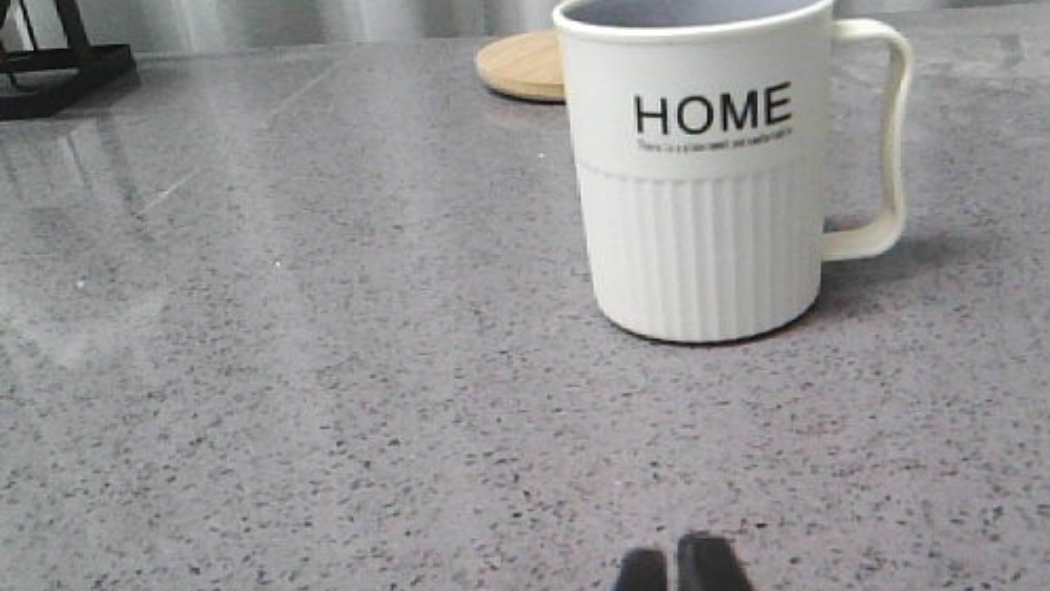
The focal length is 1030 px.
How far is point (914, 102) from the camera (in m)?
0.537
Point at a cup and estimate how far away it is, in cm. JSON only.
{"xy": [714, 156], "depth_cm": 29.0}
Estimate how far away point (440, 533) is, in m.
0.248
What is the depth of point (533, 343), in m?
0.330
